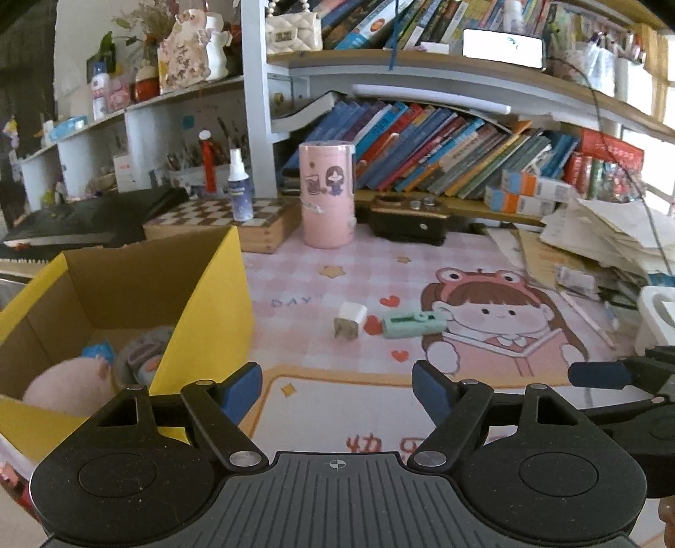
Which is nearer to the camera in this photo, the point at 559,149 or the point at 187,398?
the point at 187,398

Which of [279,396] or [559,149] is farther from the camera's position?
[559,149]

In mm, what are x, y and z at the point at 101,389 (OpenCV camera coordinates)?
(-196, 82, 195)

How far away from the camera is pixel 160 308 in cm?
31.7

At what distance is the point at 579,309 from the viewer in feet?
1.121

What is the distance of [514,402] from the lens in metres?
0.082

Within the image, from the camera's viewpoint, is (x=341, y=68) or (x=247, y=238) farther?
(x=341, y=68)

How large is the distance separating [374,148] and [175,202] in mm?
452

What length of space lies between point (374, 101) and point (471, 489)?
2.155 feet

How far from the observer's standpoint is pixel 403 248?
0.494 metres

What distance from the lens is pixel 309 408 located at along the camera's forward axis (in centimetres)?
25.1

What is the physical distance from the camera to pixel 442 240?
0.500 m

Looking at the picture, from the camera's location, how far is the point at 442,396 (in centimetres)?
10.4

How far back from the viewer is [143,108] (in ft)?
2.041

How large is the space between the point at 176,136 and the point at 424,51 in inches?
29.71

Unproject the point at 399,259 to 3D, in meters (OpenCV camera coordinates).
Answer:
(0.089, -0.047, 0.465)

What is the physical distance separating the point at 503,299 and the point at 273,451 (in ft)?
1.079

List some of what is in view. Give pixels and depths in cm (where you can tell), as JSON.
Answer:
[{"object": "pink plush", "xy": [70, 386]}, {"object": "yellow box", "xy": [211, 304], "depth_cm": 20.8}, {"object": "white charger plug", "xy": [350, 321], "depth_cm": 31.0}, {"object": "pink cartoon desk mat", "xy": [498, 337], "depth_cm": 31.4}]
